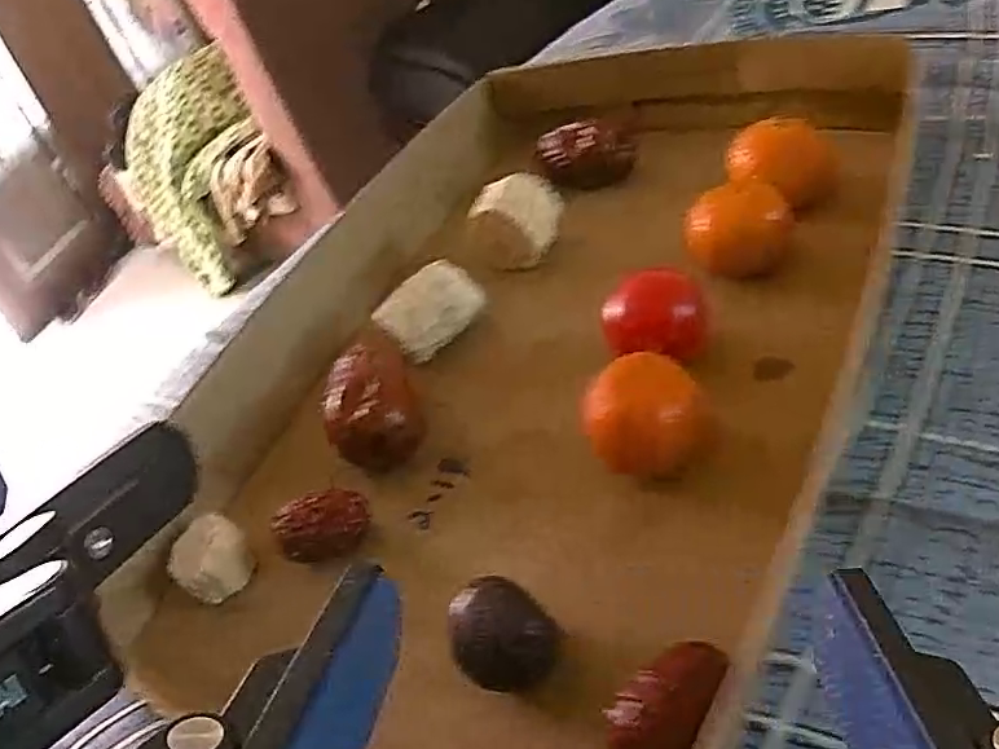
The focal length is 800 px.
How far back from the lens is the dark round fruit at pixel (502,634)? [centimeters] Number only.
17
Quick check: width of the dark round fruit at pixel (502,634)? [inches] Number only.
1
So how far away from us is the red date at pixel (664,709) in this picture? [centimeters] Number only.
15
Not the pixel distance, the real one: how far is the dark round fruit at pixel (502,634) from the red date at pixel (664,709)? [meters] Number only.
0.04
